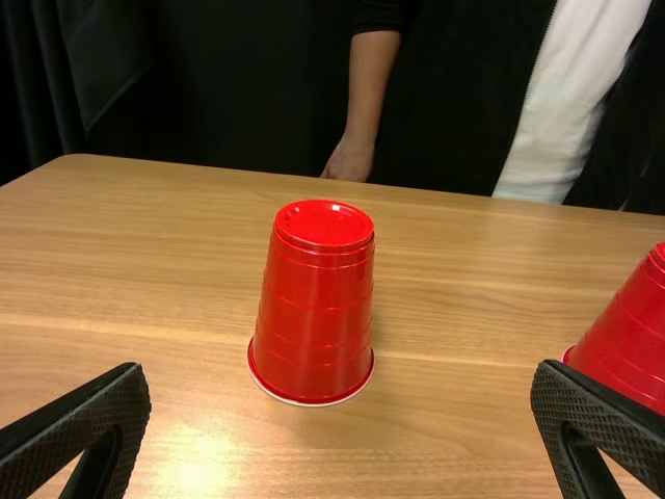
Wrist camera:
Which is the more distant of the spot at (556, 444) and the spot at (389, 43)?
the spot at (389, 43)

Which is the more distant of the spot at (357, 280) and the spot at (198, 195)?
the spot at (198, 195)

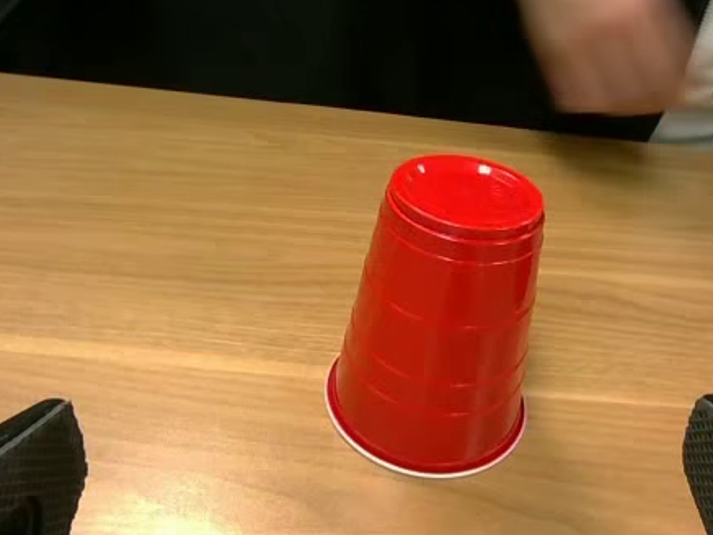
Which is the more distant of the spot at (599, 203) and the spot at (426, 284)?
the spot at (599, 203)

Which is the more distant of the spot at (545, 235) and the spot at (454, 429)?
the spot at (545, 235)

